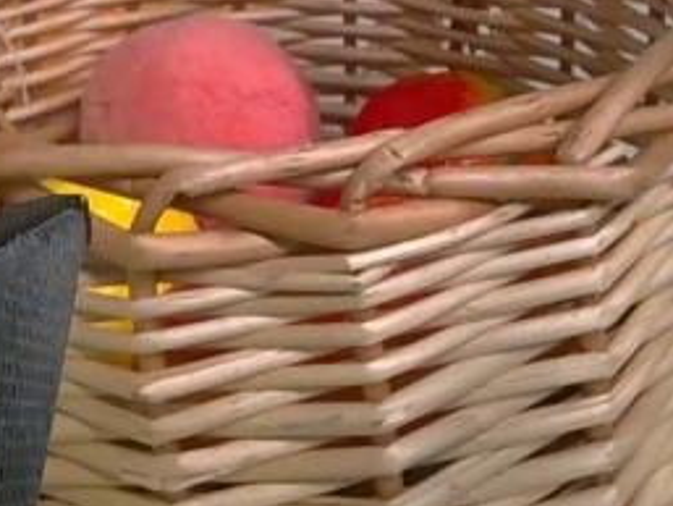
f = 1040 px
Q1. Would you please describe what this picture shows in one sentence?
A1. A light brown woven basket holds a round pink object, a rounded red object and something yellow, with part of a dark gripper visible at the left edge.

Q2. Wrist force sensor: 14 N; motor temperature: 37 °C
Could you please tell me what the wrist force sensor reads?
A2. 14 N

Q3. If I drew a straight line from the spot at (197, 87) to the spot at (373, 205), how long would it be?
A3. 130 millimeters

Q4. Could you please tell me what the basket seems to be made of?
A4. The basket seems to be made of woven wicker.

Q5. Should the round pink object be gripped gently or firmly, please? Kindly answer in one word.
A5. Gently

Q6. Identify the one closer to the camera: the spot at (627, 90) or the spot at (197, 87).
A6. the spot at (627, 90)

